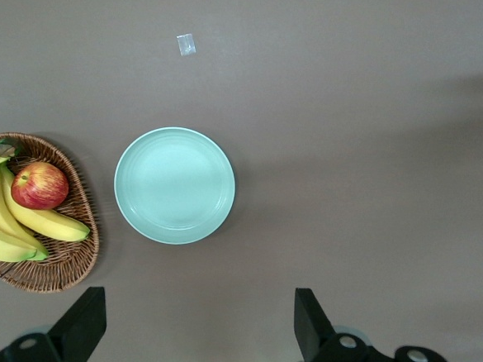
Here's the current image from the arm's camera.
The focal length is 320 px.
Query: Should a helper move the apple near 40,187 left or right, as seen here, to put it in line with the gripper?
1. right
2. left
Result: 1.
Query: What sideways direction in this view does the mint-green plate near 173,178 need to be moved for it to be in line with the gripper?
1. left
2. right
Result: 2.
